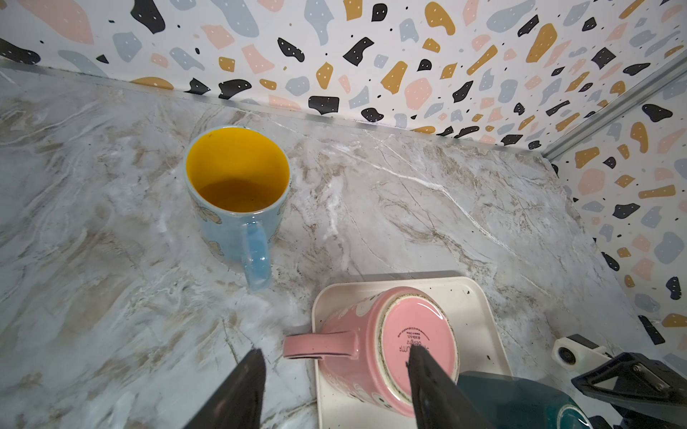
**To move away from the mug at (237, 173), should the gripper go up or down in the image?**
Down

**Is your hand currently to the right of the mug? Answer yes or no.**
Yes

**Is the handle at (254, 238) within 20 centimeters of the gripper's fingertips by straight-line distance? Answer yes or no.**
Yes

